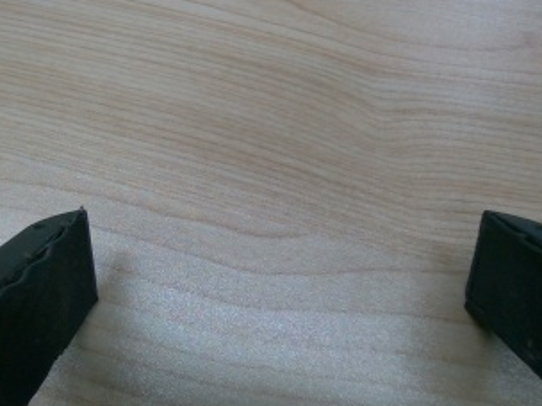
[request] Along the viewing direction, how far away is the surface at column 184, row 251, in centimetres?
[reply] 10.0 cm
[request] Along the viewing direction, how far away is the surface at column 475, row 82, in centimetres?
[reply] 13.1 cm
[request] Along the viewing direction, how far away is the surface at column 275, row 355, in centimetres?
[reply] 9.0 cm
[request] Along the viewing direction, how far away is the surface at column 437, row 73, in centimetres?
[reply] 13.2 cm
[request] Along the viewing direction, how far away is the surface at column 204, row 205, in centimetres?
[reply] 10.6 cm
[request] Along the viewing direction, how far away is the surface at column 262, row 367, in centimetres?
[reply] 8.8 cm
